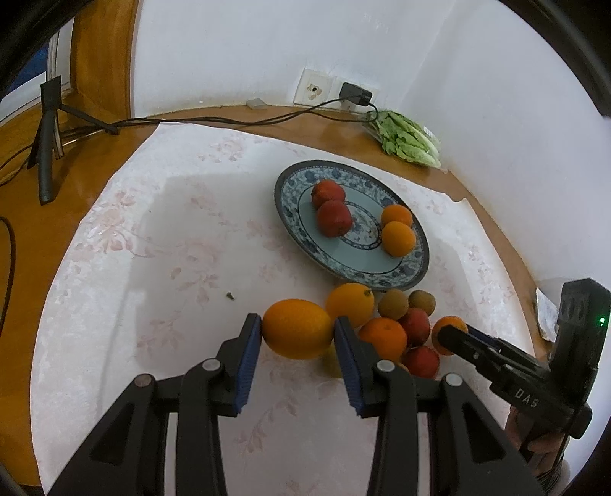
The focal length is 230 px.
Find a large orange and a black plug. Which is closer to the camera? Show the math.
Large orange: pixel (296, 327), depth ≈ 10.9 cm
Black plug: pixel (353, 94), depth ≈ 41.9 cm
Depths: 10.9 < 41.9
Answer: large orange
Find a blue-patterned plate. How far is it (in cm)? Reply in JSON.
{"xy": [357, 257], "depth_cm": 20.5}
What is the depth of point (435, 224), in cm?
30.4
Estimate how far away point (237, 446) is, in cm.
9.9
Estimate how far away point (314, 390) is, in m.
0.133
